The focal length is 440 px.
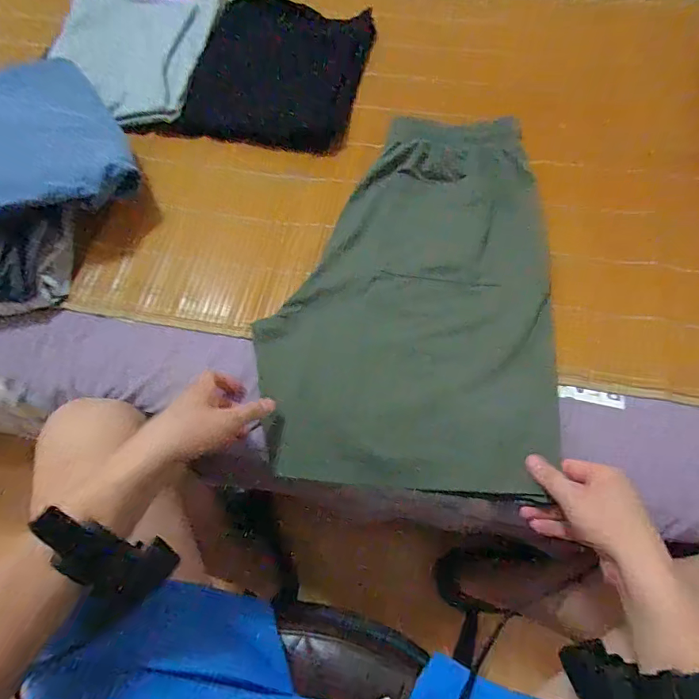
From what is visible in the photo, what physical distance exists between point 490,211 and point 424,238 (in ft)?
0.306

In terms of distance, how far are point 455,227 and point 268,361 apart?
0.301 meters

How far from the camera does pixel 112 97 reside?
0.690 metres

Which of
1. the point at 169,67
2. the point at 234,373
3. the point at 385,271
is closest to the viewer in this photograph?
the point at 234,373

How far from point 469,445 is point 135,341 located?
418 mm

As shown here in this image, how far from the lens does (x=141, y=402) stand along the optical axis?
521 millimetres

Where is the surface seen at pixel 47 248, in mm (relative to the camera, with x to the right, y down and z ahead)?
(-382, -128, 564)

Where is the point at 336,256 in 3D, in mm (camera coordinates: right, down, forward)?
(-17, -119, 567)

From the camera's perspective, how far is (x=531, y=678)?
45.5 centimetres

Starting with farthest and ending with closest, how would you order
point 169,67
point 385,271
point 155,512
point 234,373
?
point 169,67, point 385,271, point 234,373, point 155,512

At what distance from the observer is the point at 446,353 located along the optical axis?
53.6 cm

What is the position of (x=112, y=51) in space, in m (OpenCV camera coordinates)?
(-0.382, -0.480, 0.716)

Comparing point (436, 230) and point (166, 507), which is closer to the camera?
point (166, 507)

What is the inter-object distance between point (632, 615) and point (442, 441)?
0.241 metres

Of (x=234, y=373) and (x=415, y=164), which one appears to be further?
(x=415, y=164)

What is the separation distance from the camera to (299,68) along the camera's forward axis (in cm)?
72.8

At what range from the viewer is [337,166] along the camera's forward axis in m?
0.725

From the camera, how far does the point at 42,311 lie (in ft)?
1.857

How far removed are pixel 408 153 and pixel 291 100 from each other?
25.2cm

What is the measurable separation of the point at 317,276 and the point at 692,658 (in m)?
0.475

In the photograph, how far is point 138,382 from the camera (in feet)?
1.722

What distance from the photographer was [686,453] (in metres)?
0.469

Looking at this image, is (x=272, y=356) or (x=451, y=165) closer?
(x=272, y=356)
